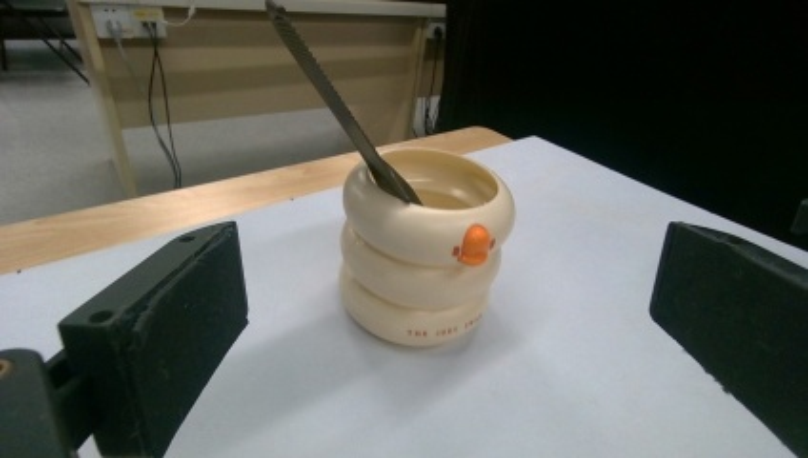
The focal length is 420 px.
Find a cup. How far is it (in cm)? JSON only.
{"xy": [422, 250], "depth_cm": 21.3}
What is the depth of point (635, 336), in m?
0.295
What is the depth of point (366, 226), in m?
0.223
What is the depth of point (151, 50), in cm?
120.6
